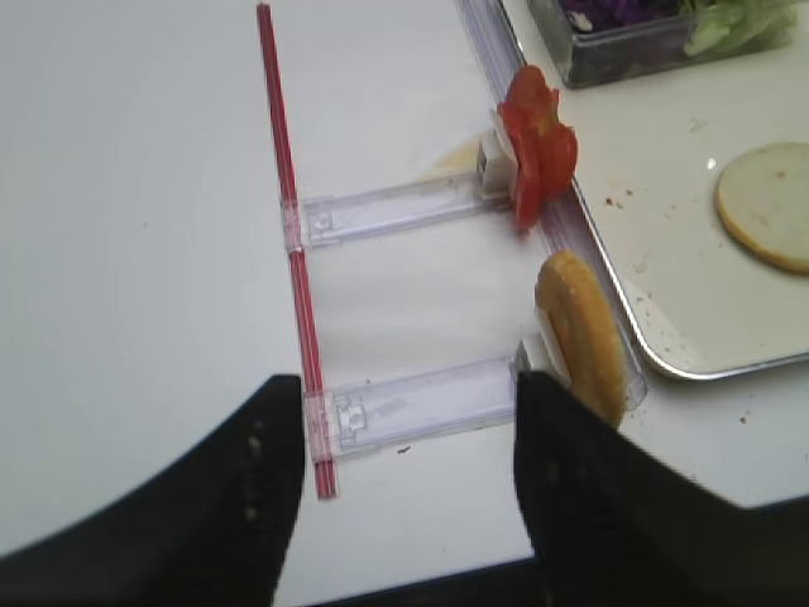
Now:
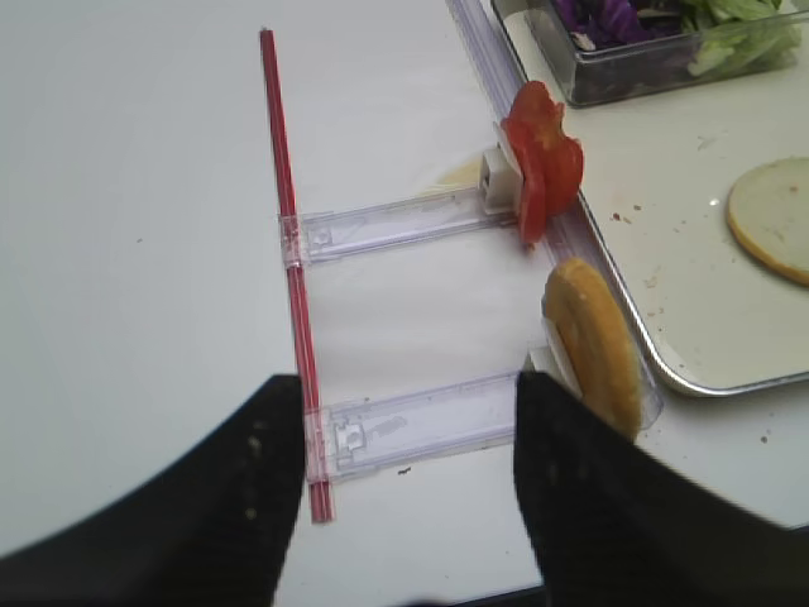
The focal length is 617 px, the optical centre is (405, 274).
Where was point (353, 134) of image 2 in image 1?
[351, 116]
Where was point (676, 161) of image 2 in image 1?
[669, 144]
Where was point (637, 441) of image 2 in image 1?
[622, 427]
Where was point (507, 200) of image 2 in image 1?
[503, 185]
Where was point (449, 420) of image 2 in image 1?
[446, 401]
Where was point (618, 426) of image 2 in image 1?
[603, 413]
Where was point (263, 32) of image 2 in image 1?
[260, 6]
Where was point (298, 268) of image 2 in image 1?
[300, 253]
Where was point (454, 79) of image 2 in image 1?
[451, 58]
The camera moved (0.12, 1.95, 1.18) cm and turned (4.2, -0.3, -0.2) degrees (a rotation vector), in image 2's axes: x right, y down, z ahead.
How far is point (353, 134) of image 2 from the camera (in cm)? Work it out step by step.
Same point in image 1: (351, 116)
Lens distortion: small
Without the rotation = (351, 116) rotated by (-4.2, 0.3, 0.2) degrees = (356, 163)
Shift in y = 163 - 134 = 29 px
Pixels from centre = 163 - 274 = -111 px
Depth = (focal length * move down - pixels from centre * move ahead) / shift = (617 * 1.95 - (-111) * 1.18) / 29 = (1203.15 - (-130.98)) / 29 = 1334.13 / 29 = 46.0 cm
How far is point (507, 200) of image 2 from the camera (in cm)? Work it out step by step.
Same point in image 1: (503, 185)
Lens distortion: small
Without the rotation = (503, 185) rotated by (-4.2, 0.3, 0.2) degrees = (506, 231)
Shift in y = 231 - 200 = 31 px
Pixels from centre = 231 - 274 = -43 px
Depth = (focal length * move down - pixels from centre * move ahead) / shift = (617 * 1.95 - (-43) * 1.18) / 31 = (1203.15 - (-50.74)) / 31 = 1253.89 / 31 = 40.4 cm
